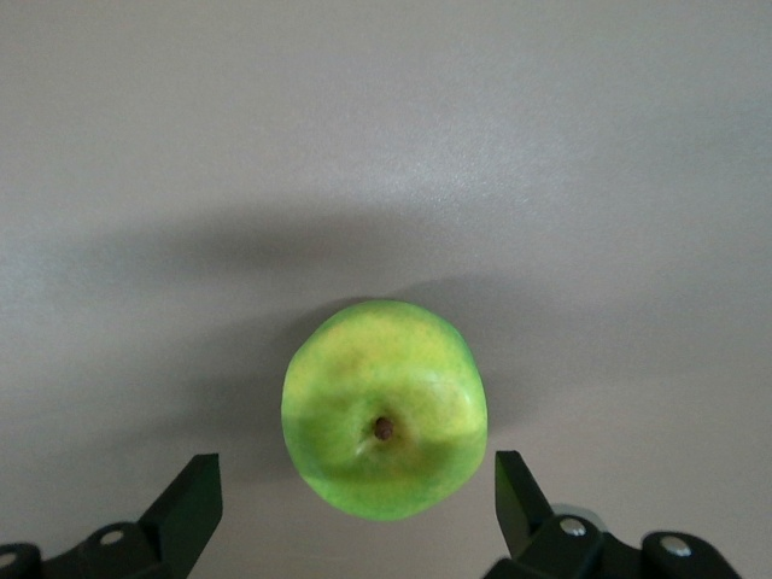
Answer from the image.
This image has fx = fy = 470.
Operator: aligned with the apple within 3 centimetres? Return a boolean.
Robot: True
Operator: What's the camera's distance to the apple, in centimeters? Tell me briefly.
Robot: That's 16.4 centimetres.
